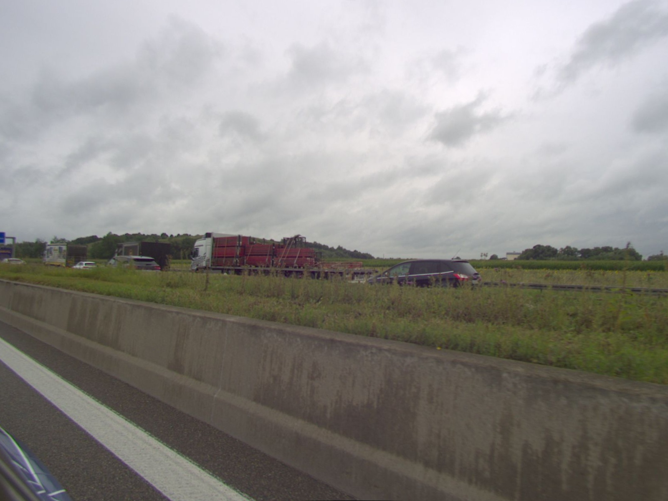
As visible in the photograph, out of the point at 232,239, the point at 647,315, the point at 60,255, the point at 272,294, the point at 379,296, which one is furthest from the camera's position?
the point at 60,255

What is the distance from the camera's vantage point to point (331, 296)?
6.03 metres

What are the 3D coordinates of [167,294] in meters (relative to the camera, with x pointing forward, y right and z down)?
(7.05, -2.76, 0.70)

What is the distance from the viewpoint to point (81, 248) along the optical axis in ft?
200

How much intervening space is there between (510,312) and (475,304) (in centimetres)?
56

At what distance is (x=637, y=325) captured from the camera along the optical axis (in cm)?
328

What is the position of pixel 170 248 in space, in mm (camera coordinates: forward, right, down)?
(29681, -11413, -154)

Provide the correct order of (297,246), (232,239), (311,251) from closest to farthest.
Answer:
(311,251) < (297,246) < (232,239)

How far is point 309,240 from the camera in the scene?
25866 mm

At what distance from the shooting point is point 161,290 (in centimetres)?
751

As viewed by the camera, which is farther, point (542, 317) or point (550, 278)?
point (542, 317)

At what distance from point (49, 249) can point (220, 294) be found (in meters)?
71.8

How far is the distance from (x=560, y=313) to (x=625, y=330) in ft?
1.66

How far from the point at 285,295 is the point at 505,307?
3.34 meters

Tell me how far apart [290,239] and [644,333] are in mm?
23828

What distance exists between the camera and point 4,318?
32.3 feet

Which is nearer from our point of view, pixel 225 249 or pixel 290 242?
pixel 290 242

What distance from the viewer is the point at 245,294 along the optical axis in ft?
21.6

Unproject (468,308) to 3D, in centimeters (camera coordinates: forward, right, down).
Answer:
(452, 148, 62)

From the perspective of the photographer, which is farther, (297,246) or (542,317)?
(297,246)

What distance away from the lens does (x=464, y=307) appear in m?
4.53

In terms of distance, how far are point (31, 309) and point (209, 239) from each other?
907 inches

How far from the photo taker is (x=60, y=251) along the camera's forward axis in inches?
2444
